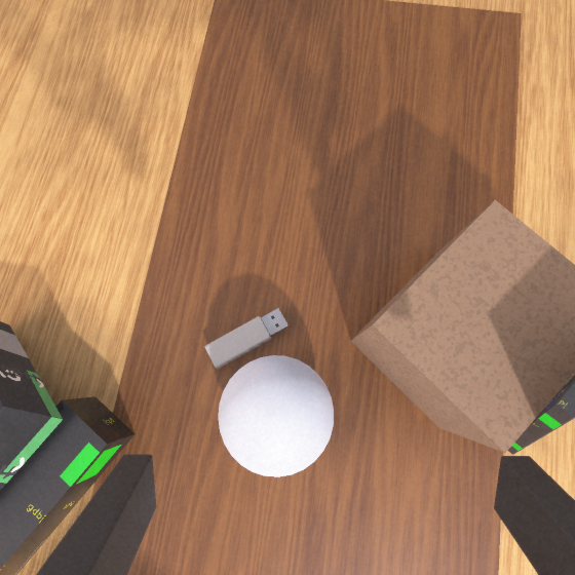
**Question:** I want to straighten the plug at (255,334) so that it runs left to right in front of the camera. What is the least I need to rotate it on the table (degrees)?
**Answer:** 29

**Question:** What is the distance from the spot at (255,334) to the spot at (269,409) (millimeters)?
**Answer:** 61

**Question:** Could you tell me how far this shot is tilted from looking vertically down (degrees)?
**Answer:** 13

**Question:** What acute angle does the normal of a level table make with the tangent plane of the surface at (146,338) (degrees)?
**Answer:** 90

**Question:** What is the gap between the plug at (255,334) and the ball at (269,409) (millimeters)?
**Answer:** 13

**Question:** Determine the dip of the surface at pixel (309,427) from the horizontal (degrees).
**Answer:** 36

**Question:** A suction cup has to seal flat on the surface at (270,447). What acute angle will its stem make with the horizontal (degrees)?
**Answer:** 67

